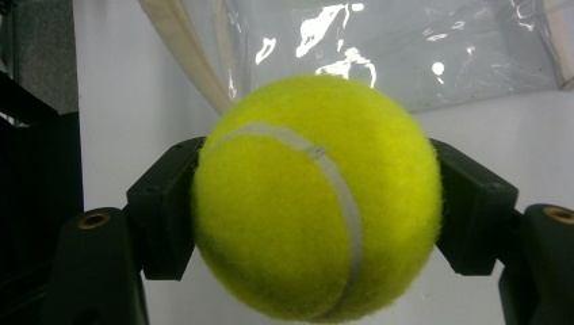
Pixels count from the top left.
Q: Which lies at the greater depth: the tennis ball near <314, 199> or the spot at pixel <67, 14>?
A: The spot at pixel <67, 14> lies farther out.
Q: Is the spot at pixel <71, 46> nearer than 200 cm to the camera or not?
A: Yes.
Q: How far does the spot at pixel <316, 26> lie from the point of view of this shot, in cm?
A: It's roughly 24 cm from the lens.
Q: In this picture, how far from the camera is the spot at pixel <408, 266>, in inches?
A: Somewhere near 3 in.
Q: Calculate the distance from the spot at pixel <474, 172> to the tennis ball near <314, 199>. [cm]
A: I'd say 5 cm.
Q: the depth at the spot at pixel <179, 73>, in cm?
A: It's 25 cm away.
